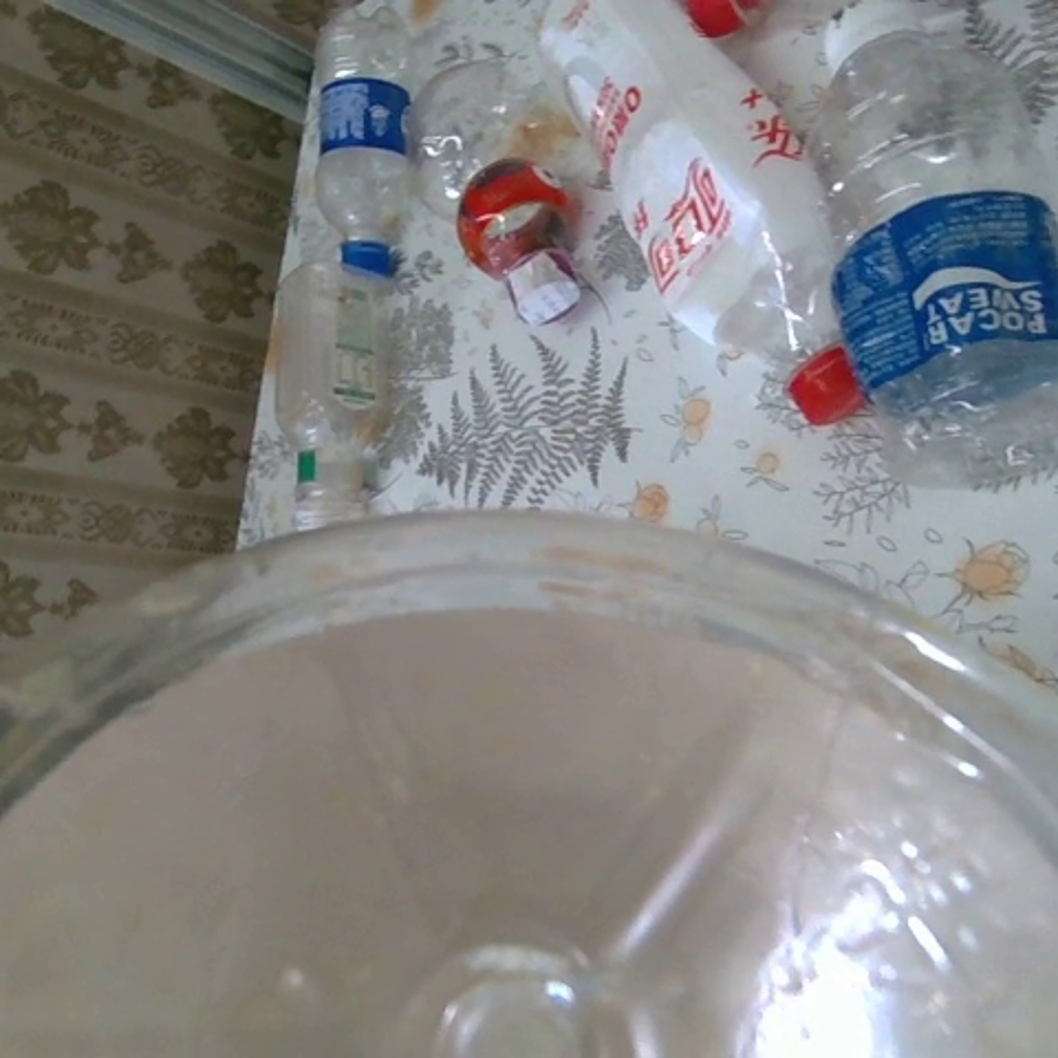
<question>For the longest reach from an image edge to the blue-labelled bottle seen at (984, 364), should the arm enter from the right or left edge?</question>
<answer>left</answer>
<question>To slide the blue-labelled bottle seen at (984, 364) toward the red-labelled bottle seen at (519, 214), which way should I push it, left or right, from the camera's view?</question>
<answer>left</answer>
